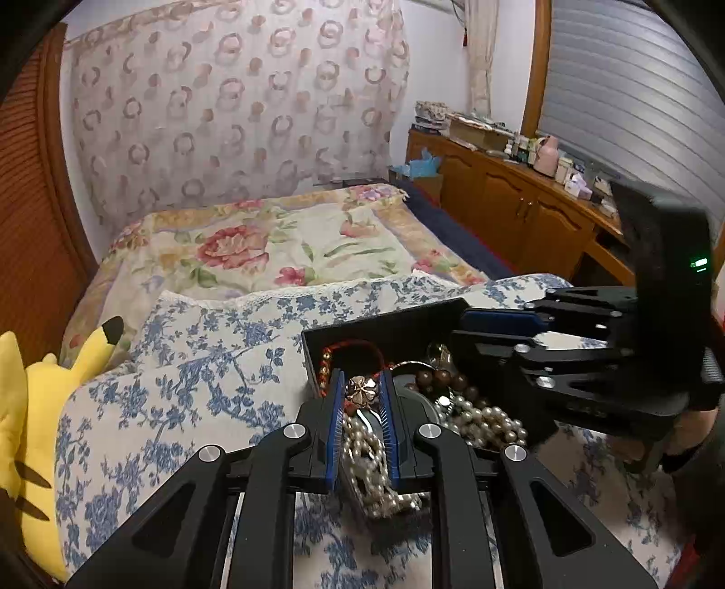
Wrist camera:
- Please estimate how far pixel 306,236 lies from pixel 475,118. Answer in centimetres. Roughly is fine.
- Around 134 centimetres, point to point.
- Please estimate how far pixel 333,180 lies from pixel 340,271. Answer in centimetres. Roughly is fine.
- Around 137 centimetres, point to point.
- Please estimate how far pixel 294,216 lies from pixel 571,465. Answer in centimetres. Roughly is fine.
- Around 108 centimetres, point to point.
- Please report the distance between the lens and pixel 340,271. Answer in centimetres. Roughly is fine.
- About 78 centimetres from the camera.
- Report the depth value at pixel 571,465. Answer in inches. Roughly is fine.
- Somewhere near 6 inches.
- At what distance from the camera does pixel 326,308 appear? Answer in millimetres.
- It's about 638 millimetres away.
